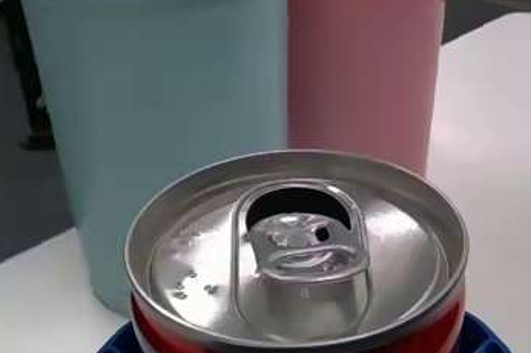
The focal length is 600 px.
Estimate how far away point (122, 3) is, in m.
0.291
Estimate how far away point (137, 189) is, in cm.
34.2
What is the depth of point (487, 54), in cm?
83.4
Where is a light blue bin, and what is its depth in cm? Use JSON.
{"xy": [141, 68], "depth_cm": 30.7}
